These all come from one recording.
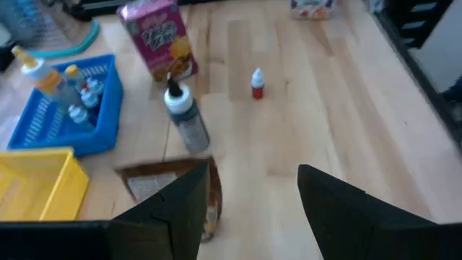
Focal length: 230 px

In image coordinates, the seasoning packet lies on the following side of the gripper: left.
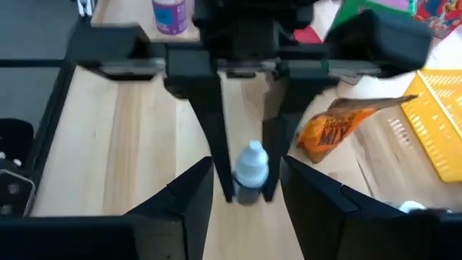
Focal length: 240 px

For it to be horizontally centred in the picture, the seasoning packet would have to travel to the left.
